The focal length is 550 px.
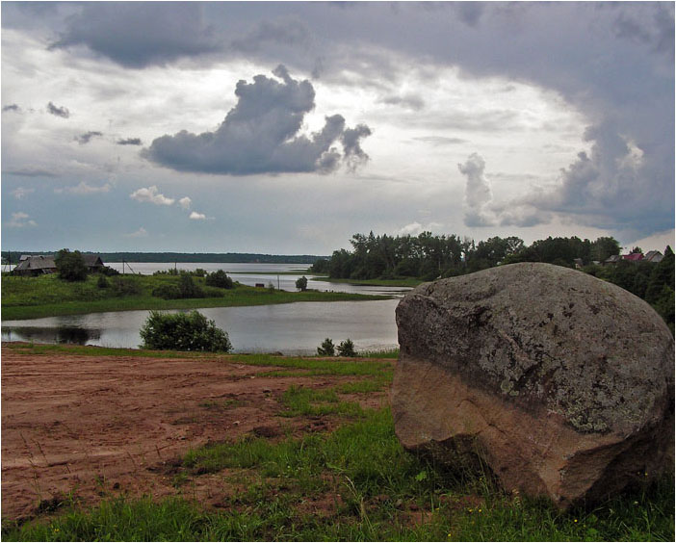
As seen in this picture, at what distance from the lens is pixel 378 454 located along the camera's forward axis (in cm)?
630

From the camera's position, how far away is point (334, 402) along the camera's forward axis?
377 inches

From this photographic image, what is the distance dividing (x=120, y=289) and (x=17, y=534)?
53.4 meters

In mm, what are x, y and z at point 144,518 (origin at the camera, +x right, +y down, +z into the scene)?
(-1725, 2206, 4910)

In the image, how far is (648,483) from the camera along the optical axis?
16.2 feet

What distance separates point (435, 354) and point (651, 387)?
203cm

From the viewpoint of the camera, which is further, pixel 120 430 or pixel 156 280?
pixel 156 280

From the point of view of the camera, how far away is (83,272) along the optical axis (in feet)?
189

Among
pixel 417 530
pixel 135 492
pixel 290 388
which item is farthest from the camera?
pixel 290 388

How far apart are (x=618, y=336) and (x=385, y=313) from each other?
39.3 metres

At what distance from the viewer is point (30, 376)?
1226cm

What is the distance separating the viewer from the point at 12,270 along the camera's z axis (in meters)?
76.1

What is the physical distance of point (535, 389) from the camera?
197 inches

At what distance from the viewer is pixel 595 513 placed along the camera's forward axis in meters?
4.80

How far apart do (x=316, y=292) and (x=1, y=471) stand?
60.5 m

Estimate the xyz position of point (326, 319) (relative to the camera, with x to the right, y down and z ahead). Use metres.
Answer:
(-0.81, 3.50, 40.41)

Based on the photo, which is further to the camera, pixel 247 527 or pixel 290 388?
pixel 290 388

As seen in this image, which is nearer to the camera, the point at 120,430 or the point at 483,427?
the point at 483,427

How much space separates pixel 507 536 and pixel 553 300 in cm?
212

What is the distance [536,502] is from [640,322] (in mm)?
1881

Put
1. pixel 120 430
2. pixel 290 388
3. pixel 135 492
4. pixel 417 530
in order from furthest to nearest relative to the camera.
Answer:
pixel 290 388, pixel 120 430, pixel 135 492, pixel 417 530

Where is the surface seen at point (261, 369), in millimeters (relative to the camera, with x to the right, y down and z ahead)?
(-1963, 2506, 14094)

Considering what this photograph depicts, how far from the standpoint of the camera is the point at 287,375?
12.8 meters
